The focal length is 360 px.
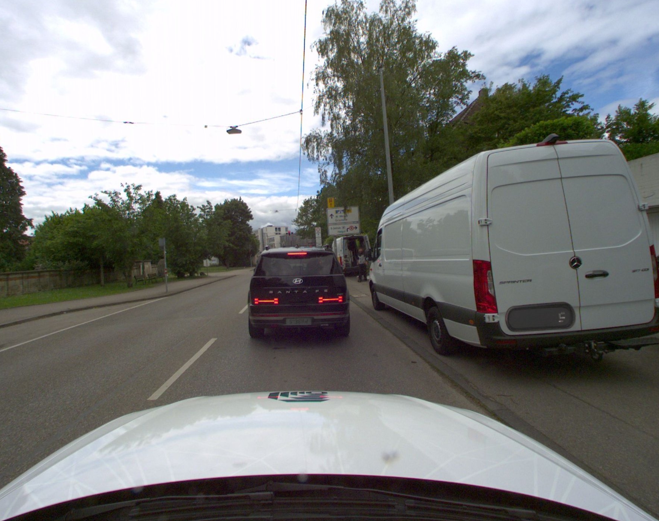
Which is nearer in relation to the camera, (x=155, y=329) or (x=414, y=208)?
(x=414, y=208)

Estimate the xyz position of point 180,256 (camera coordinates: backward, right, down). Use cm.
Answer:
(-3173, -1360, -36)

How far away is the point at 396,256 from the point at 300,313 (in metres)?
2.33

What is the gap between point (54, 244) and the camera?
22442 millimetres

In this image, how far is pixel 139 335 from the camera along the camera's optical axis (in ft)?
24.0

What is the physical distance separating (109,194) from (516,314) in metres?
22.2

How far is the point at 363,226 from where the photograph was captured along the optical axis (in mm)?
25077

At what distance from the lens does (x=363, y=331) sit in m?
7.29

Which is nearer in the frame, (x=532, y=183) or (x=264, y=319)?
(x=532, y=183)

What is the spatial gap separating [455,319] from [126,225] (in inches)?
828

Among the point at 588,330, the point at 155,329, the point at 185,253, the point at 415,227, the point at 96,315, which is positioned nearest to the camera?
the point at 588,330

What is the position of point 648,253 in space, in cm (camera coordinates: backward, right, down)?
(-437, 346, -8)

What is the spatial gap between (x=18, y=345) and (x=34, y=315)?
533cm

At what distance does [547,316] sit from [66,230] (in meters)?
26.4

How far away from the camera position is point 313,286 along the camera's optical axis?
6.16 metres

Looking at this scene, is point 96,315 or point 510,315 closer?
point 510,315

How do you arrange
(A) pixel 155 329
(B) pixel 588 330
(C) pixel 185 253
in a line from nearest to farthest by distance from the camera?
(B) pixel 588 330 → (A) pixel 155 329 → (C) pixel 185 253

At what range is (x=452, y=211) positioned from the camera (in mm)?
4810

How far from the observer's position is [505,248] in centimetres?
417

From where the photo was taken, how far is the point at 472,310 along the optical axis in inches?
170

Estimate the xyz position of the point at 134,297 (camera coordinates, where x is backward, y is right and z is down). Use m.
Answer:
(-17.11, -9.68, 1.78)

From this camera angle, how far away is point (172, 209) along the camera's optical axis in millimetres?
30368

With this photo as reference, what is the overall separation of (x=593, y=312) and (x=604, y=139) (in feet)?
6.25
